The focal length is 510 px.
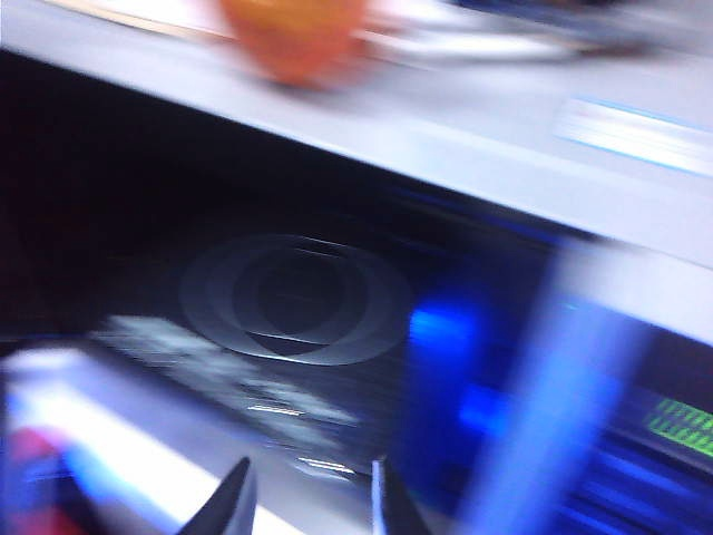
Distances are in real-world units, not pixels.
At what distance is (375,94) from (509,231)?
96 mm

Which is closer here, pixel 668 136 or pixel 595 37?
pixel 668 136

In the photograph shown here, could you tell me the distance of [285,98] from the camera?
0.207m

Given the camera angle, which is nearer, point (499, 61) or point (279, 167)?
point (279, 167)

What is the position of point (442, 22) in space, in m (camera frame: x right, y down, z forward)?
(0.048, -0.147, 0.308)

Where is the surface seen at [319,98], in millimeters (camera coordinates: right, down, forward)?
(-18, -69, 210)

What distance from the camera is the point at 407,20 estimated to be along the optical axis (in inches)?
12.29

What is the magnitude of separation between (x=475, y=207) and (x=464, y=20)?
0.671 feet

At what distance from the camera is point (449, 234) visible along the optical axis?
0.558 feet

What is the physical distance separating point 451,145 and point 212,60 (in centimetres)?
12.5

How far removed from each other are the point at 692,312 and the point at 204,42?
0.238 m

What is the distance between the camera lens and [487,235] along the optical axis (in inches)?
6.43

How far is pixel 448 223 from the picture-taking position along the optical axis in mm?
168

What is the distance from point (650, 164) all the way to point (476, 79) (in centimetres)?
9.5

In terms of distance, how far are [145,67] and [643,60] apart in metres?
0.279

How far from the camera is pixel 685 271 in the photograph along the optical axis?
0.135m

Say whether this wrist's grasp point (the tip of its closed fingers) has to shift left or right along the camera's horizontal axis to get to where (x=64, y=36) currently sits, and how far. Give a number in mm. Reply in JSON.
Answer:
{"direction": "left", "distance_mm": 134}

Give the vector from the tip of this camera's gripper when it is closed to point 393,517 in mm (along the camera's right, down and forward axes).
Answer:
(14, 2, -16)

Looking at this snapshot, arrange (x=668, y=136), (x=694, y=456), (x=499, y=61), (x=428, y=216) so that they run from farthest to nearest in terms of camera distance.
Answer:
(x=499, y=61) > (x=668, y=136) > (x=428, y=216) > (x=694, y=456)

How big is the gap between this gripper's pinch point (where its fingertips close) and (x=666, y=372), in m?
0.089

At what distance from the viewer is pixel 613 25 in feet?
1.010

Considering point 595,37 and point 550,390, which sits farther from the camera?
point 595,37

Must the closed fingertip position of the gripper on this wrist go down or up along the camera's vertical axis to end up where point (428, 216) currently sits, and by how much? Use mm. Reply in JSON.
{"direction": "up", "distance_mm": 54}

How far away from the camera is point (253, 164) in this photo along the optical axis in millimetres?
193

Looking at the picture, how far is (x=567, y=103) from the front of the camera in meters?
0.232

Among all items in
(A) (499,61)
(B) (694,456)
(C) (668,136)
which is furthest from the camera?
(A) (499,61)

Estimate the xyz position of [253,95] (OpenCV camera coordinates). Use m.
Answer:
(-0.044, -0.069, 0.207)
